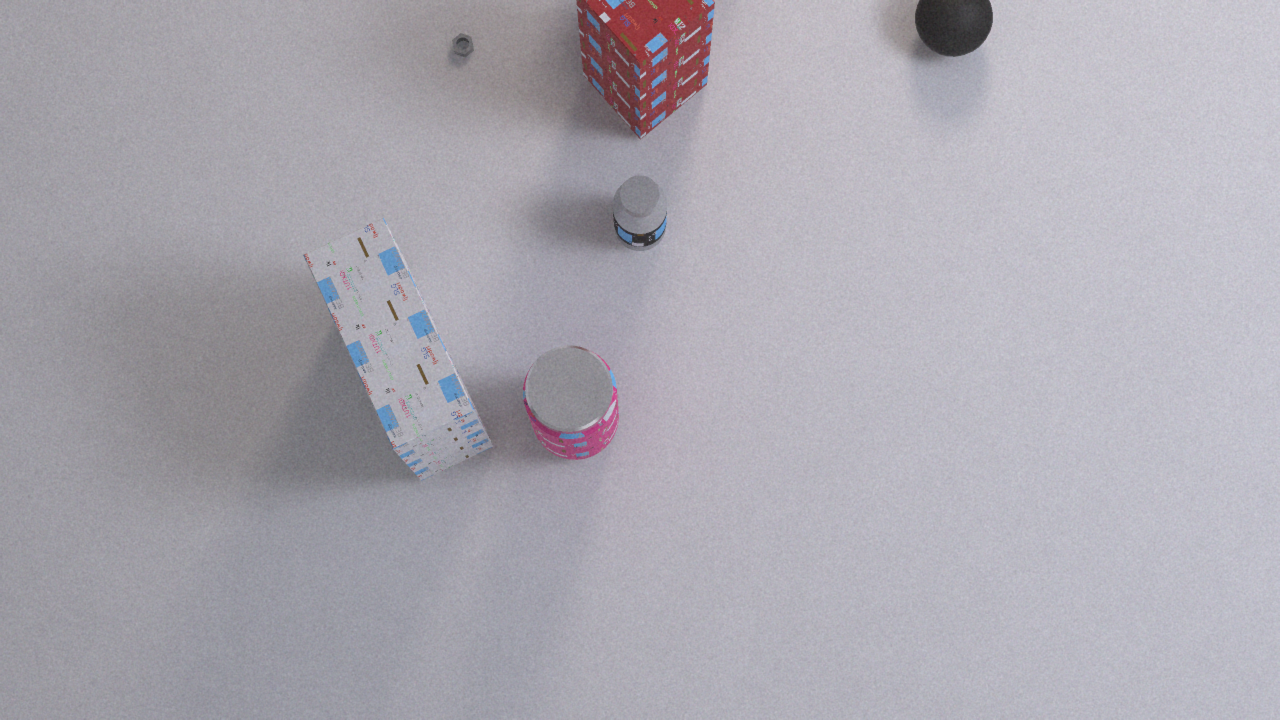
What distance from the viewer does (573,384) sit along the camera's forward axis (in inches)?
60.71

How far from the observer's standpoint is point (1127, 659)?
1.654 metres

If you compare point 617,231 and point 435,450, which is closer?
point 435,450

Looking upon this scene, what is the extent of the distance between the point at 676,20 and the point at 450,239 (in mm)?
293

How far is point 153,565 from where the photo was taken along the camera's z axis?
65.67 inches

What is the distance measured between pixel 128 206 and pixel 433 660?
1.452 ft

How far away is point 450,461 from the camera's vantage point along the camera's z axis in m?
1.655

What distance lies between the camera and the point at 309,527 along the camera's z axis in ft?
5.488

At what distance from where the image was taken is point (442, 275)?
67.22 inches

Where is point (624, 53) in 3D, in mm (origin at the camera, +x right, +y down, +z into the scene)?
(-11, -223, 1547)

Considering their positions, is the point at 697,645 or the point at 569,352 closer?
the point at 569,352

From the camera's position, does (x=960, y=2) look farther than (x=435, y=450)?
Yes

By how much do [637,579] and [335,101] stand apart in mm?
460

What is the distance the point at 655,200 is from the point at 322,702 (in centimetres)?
46.6

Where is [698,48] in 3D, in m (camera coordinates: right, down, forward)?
(0.044, -0.237, 1.614)

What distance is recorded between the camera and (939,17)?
168.4 cm

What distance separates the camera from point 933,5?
1687 mm
